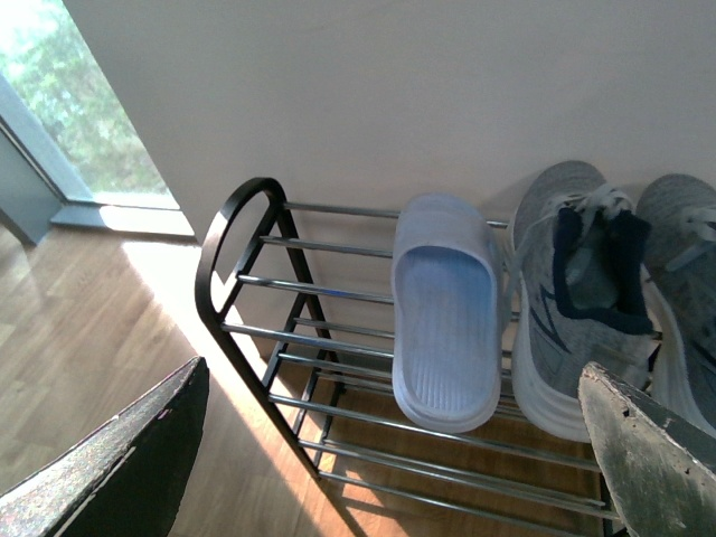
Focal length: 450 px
> Taking horizontal pixel position as a number rising toward the right, does the slipper seen at 445,276 score lower than the shelved sneaker seen at 577,237?
yes
> If the shelved sneaker seen at 577,237 and the slipper seen at 445,276 traded places, would the shelved sneaker seen at 577,237 end up to the left or right of the slipper seen at 445,276?
left
